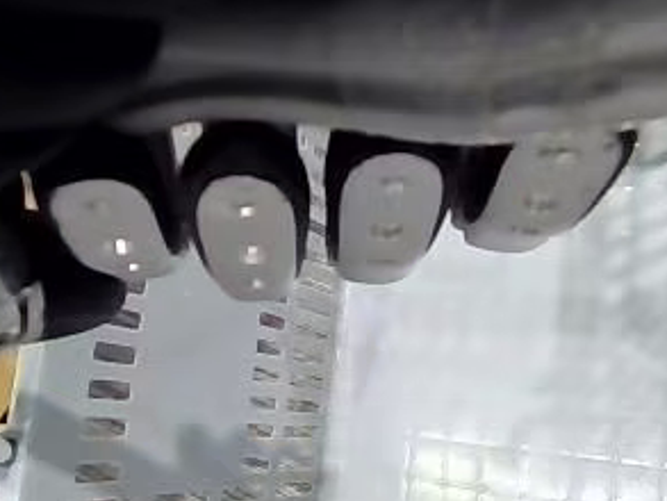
Tell me how far into the scene the point at 492,228 sits, measured from the camera.
Roughly 9.7 centimetres

Need depth of the point at 608,345 from the camera.
Roughly 32.4 centimetres

So is the point at 80,105 further from the camera than 10 centimetres, would you say? (Y/N)
N

Depth-wise, which is further back, the point at 429,354 or the point at 383,121?
The point at 429,354

Work out how far the point at 524,272 is from the camera's viewpoint.
Roughly 34.0 centimetres

From this vantage point, how far off is the point at 281,329?
Roughly 32.0 centimetres

Distance, the point at 524,272 to the point at 492,228?
Roughly 25.3 centimetres

